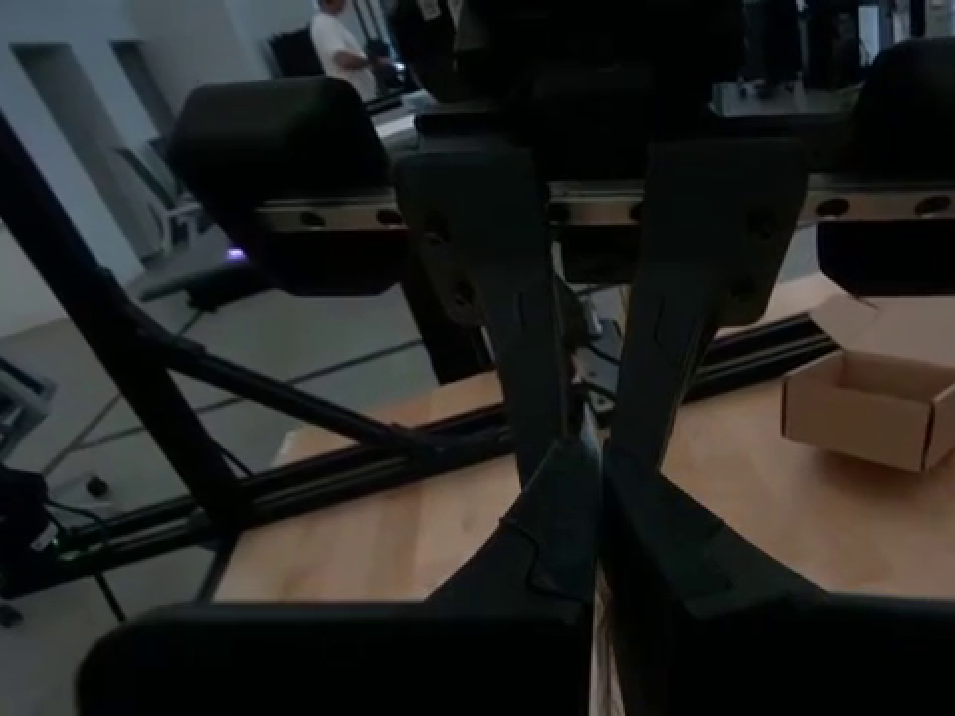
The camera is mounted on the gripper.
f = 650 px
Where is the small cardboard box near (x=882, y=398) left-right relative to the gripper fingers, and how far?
Right 23.5 cm
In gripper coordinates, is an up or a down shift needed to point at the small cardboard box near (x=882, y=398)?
Down
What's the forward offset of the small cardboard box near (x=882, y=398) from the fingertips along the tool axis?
Around 30.9 cm
